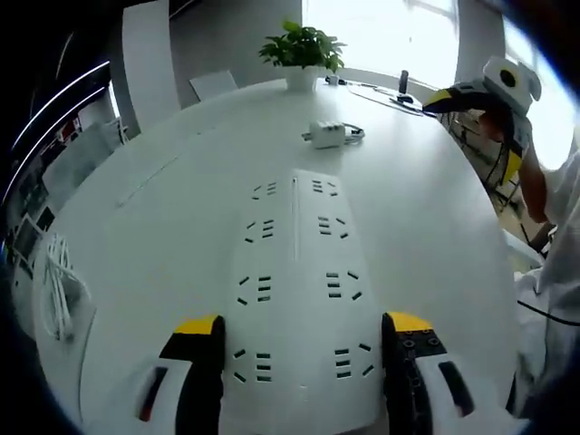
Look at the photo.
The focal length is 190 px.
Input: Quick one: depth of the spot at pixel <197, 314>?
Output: 12.1 cm
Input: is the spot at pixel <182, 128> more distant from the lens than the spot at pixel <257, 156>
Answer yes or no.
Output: yes
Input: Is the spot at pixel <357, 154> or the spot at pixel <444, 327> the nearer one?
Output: the spot at pixel <444, 327>
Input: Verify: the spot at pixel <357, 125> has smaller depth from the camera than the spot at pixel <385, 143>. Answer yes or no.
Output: no
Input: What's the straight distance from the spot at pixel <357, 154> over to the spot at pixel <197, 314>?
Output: 28.4 cm
